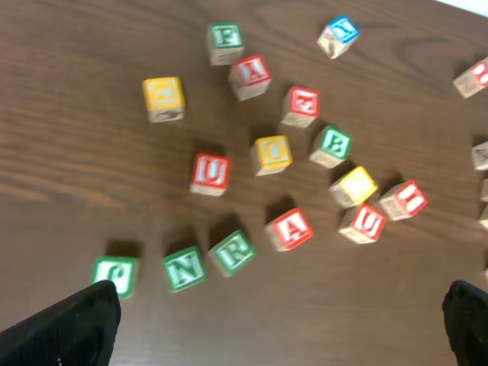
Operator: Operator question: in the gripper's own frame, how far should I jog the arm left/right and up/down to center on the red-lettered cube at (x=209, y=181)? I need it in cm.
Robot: It's 6.1cm to the left and 5.5cm down.
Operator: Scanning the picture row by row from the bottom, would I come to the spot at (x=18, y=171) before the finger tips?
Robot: No.
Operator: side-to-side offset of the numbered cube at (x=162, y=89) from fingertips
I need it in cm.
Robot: My estimate is 10.6cm to the left.
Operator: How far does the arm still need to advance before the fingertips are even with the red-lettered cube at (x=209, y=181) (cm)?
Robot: Around 19.3cm forward.
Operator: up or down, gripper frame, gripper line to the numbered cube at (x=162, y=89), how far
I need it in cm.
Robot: It's 1.7cm up.
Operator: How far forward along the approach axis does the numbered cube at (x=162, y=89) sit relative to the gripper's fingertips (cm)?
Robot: Roughly 23.5cm.
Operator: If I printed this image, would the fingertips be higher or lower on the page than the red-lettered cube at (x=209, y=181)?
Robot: The fingertips are lower in the image.
